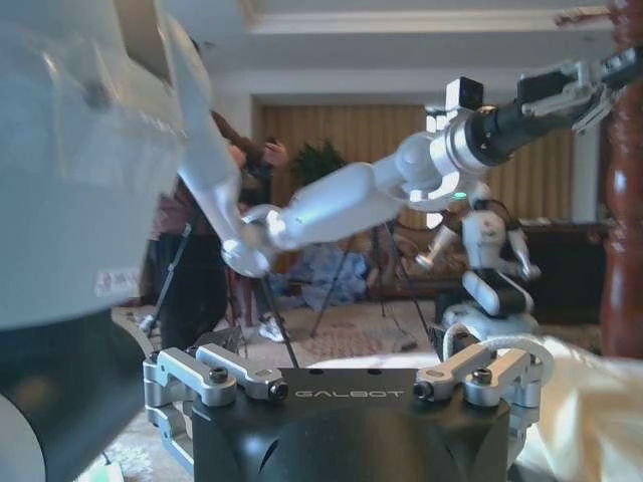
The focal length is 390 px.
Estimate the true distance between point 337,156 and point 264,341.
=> 2.7m
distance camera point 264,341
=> 2.8m
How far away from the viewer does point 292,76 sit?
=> 4.5m
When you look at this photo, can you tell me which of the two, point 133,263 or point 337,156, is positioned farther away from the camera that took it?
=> Point 337,156
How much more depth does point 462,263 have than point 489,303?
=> 1.5m
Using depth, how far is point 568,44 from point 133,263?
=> 4.6m
